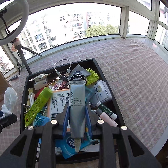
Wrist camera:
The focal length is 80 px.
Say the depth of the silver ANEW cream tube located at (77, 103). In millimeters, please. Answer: around 121 mm
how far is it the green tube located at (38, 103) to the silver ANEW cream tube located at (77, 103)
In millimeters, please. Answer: around 126 mm
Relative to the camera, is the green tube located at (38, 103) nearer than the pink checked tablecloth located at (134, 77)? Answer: yes
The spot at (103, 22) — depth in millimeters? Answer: around 458 mm
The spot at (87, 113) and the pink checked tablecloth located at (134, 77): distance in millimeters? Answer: around 336 mm
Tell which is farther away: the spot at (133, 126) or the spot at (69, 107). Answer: the spot at (133, 126)
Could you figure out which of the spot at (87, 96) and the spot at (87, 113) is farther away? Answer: the spot at (87, 96)
